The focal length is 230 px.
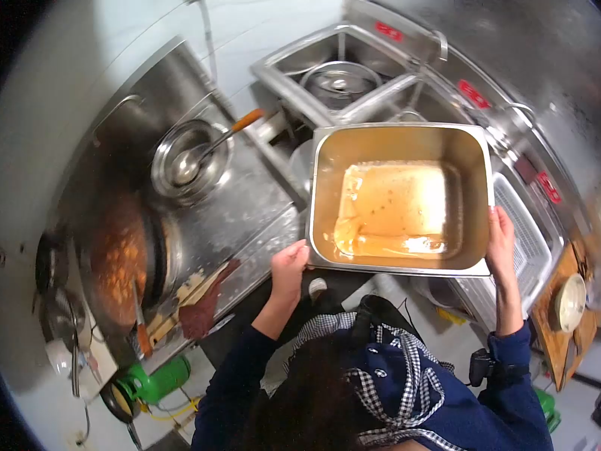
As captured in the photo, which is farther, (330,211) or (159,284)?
(159,284)

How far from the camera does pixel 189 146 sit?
0.769 meters

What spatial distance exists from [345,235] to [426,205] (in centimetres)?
19.3

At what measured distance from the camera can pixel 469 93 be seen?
1.945ft

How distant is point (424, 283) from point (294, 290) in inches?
35.05

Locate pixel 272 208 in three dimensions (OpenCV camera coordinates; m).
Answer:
(-0.088, -0.052, 0.711)

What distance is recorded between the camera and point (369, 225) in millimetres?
493

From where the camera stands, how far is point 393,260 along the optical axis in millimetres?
451

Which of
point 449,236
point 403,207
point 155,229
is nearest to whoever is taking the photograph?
point 449,236

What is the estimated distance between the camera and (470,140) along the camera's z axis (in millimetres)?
304

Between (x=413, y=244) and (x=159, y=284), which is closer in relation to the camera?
(x=413, y=244)

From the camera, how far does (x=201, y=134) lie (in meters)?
0.743

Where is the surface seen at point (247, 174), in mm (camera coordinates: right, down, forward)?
(-181, -170, 757)

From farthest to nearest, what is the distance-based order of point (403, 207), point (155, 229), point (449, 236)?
1. point (155, 229)
2. point (403, 207)
3. point (449, 236)

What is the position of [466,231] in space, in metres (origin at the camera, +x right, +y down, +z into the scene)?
(0.345, 0.010, 0.394)

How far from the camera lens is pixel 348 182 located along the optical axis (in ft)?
1.714

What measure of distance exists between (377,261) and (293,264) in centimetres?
19.6

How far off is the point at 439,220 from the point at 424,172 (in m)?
0.113

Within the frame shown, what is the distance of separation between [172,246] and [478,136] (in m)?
0.922

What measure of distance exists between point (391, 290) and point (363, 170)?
986 millimetres

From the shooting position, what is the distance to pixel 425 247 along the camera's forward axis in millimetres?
436

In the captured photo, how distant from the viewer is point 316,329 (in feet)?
1.507
